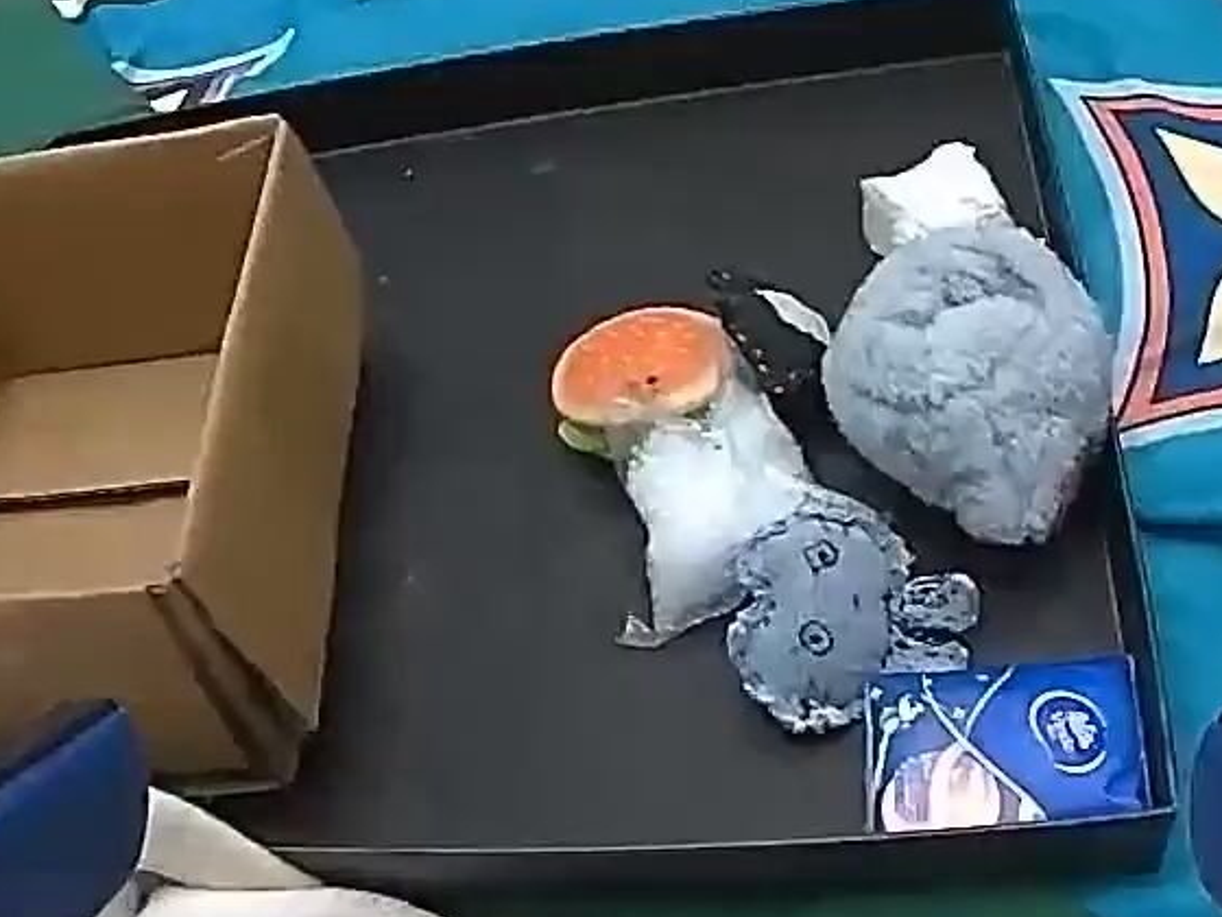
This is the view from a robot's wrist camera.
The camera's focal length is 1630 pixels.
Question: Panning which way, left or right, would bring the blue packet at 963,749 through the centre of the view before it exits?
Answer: right

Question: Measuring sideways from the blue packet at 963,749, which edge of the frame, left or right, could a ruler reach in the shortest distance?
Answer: right

